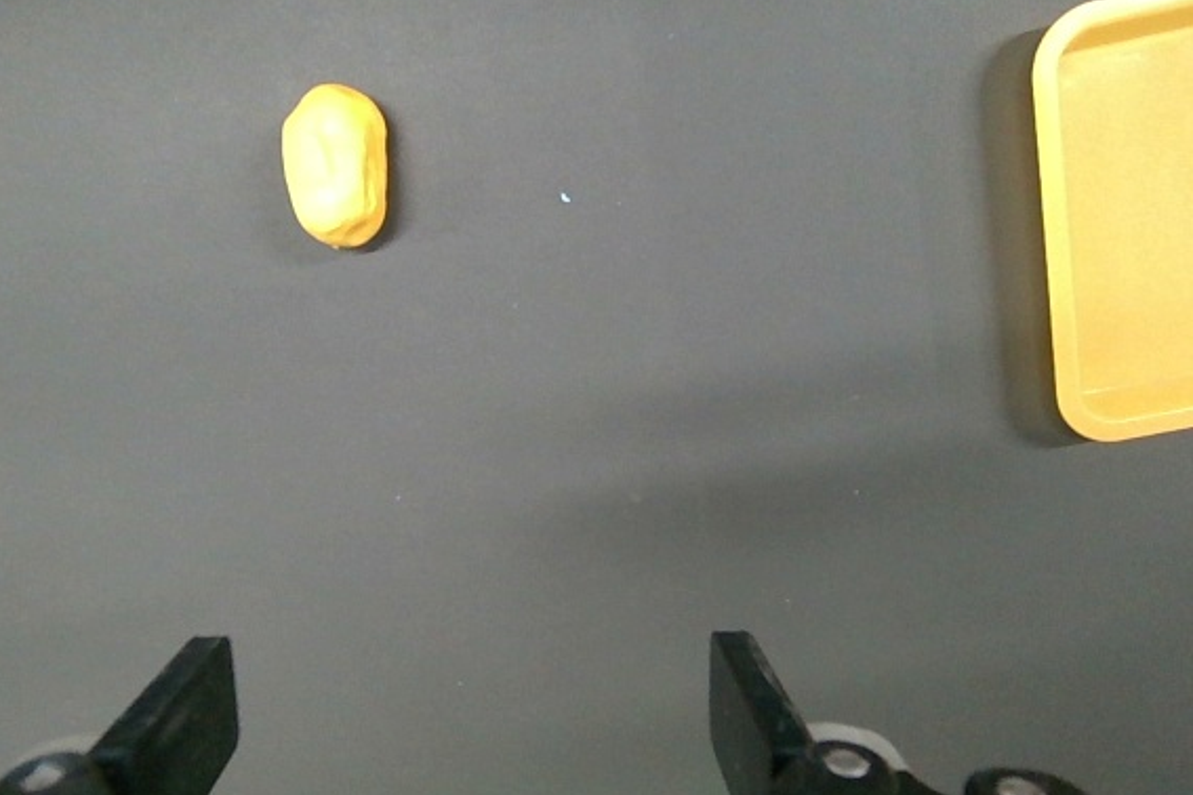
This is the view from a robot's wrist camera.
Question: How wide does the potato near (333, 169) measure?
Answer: Just about 6.0 centimetres.

